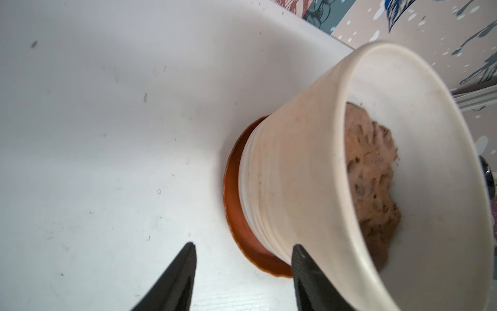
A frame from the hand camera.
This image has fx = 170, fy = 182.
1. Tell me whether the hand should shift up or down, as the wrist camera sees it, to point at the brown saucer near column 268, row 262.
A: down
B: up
A
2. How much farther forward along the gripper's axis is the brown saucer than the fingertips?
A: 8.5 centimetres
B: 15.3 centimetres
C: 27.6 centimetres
A
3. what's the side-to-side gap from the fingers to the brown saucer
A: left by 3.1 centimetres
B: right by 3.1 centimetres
B
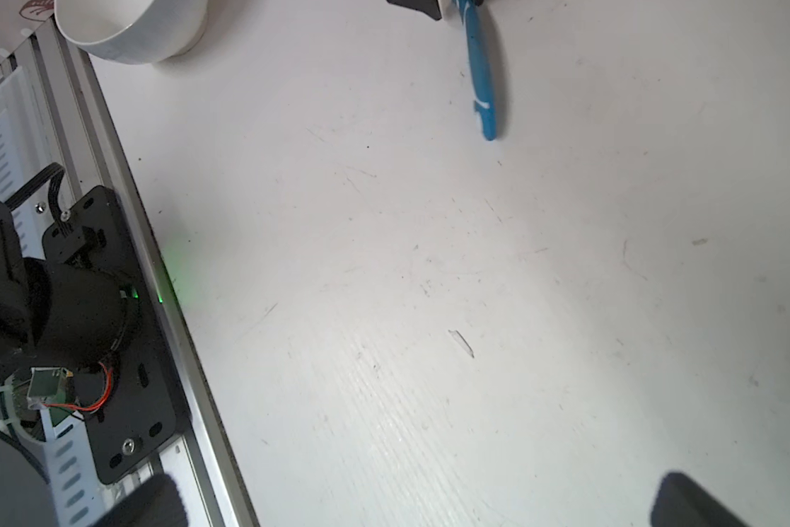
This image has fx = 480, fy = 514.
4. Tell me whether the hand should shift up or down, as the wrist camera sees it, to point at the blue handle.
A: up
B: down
A
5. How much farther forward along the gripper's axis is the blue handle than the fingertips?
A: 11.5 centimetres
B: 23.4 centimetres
B
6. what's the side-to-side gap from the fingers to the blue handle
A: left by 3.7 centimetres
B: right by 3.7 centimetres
B
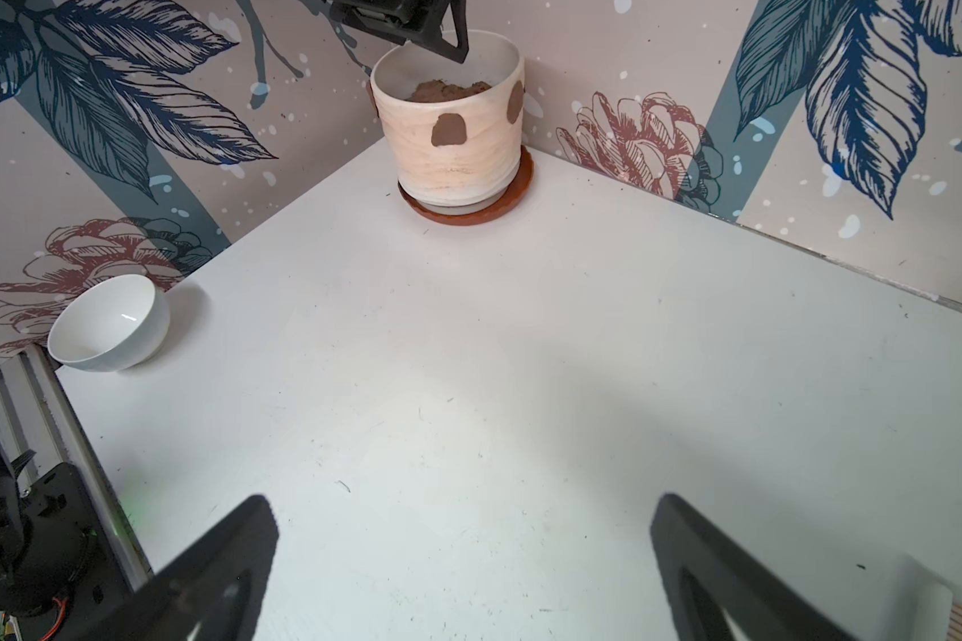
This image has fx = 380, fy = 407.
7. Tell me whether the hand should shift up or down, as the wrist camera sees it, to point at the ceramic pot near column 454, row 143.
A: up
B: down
A
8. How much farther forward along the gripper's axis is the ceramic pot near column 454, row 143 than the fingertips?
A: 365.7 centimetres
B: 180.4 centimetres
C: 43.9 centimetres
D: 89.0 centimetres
C
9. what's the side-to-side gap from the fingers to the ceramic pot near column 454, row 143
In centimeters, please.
left by 1.3 centimetres
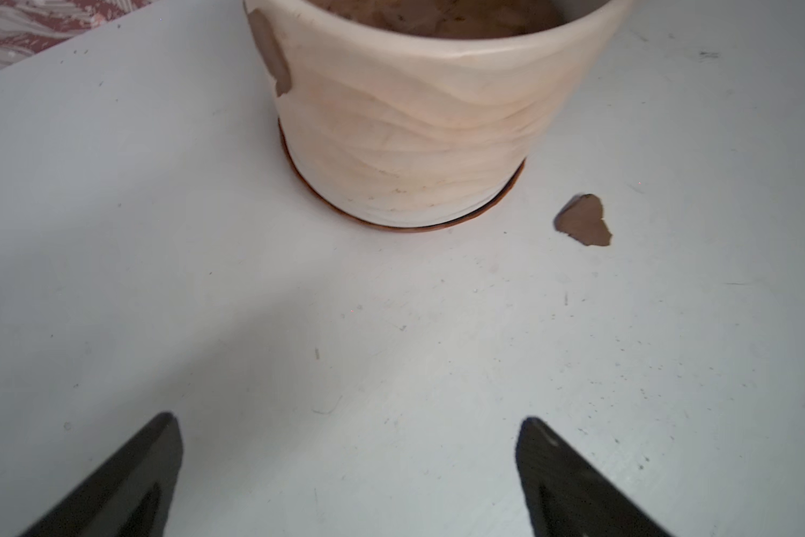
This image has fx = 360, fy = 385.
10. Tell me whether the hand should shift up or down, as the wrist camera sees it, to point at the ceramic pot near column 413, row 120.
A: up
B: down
A
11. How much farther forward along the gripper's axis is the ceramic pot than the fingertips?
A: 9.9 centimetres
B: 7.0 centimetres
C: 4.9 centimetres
A
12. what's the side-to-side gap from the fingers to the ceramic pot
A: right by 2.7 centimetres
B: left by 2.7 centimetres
A
